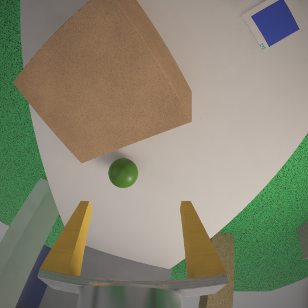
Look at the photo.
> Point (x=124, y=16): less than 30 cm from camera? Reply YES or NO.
YES
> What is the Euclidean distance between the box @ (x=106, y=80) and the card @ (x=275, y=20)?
Looks like 22 cm.
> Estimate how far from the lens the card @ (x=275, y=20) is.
Somewhere near 17 cm.
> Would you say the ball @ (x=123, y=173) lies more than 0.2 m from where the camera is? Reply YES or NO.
YES
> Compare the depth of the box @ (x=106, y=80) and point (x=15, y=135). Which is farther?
Point (x=15, y=135) is further away.
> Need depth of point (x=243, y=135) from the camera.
29 cm from the camera.
